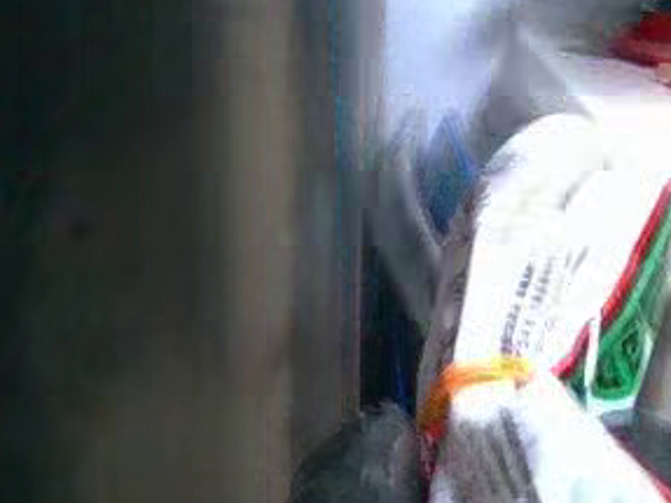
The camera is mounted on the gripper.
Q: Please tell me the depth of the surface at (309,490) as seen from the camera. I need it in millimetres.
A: Approximately 77 millimetres.
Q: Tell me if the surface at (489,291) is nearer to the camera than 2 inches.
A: No.
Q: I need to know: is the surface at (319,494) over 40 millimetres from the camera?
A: Yes.
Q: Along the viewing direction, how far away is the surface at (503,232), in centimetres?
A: Approximately 10.3 centimetres.
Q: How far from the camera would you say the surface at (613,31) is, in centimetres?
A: Approximately 84.5 centimetres.
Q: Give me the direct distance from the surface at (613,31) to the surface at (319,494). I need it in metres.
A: Approximately 0.835 metres.
